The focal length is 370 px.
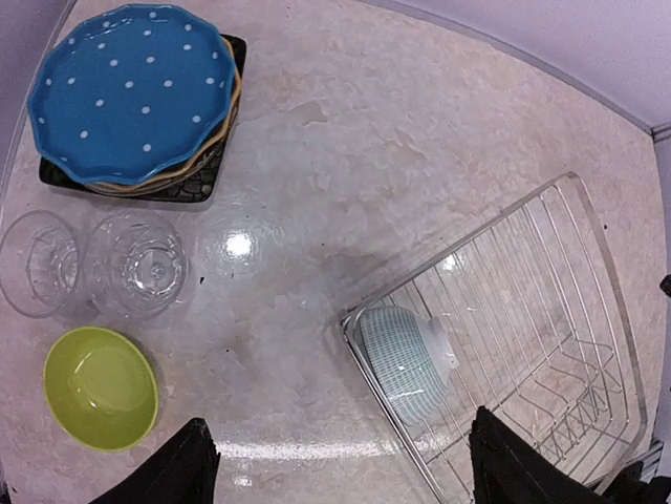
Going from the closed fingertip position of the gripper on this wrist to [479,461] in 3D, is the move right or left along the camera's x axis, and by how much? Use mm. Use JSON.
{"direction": "right", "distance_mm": 37}

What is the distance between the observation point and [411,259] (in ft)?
1.306

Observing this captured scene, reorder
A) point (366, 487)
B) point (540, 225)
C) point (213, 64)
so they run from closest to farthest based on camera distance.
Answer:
point (213, 64) < point (366, 487) < point (540, 225)

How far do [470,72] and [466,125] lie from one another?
0.091 m

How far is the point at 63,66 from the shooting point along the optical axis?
25.6 centimetres

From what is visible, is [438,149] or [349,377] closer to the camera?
[349,377]

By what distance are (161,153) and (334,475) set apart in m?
0.361

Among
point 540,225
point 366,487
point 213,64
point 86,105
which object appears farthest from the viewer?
point 540,225

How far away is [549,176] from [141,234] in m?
0.532

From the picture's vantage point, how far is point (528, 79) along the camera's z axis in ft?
1.607

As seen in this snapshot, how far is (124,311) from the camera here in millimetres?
314

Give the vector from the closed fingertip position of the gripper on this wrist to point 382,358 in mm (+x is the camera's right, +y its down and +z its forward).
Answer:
(33, 27, 172)

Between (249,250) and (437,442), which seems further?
(437,442)

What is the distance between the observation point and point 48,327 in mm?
289

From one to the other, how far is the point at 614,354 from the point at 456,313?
0.358 meters

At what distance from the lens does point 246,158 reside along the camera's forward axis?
1.184ft

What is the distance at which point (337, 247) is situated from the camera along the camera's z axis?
0.377 metres

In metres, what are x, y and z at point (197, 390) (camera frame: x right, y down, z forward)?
(-0.134, 0.132, 0.325)

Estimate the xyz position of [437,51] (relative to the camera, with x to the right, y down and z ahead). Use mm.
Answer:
(138, -274, 444)

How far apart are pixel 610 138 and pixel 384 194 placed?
1.678ft

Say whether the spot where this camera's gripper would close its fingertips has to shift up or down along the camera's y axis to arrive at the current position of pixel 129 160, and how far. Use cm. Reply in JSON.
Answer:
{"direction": "up", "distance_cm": 12.9}

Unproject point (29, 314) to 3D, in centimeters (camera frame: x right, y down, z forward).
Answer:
(-31.2, 6.3, 28.3)

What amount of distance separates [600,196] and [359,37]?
0.462m

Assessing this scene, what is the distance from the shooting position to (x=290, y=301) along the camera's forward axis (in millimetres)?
359

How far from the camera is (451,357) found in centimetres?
28.2

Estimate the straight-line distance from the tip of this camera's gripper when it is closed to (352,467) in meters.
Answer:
0.319

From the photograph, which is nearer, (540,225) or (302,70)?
(302,70)
